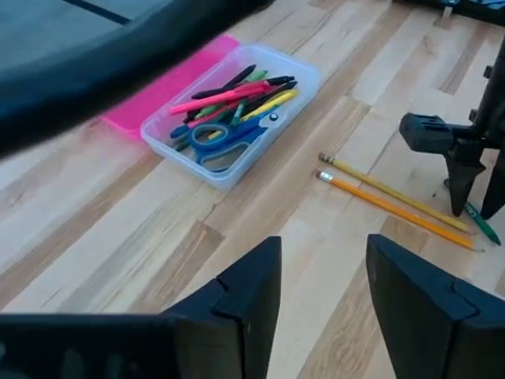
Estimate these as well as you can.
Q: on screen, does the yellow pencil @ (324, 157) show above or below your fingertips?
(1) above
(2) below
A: (1) above
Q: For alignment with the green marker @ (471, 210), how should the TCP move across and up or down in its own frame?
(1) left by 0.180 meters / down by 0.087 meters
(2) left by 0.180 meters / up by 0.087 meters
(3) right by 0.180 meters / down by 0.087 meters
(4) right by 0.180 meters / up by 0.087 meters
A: (3) right by 0.180 meters / down by 0.087 meters
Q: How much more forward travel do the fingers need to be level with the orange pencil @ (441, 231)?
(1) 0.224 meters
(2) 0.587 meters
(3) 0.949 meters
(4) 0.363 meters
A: (1) 0.224 meters
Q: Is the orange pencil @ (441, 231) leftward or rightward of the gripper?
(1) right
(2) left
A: (1) right
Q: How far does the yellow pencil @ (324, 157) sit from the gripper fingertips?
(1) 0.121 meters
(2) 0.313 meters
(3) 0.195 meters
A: (2) 0.313 meters
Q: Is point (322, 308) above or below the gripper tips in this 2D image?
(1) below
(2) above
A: (1) below
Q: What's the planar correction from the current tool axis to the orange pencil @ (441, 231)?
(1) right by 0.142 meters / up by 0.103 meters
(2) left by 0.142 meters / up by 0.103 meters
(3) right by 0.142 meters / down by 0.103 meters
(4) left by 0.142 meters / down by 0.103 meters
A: (3) right by 0.142 meters / down by 0.103 meters
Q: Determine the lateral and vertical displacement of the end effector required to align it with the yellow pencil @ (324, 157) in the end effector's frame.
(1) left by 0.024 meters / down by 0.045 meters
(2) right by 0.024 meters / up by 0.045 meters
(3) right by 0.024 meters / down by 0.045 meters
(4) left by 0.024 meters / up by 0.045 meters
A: (3) right by 0.024 meters / down by 0.045 meters
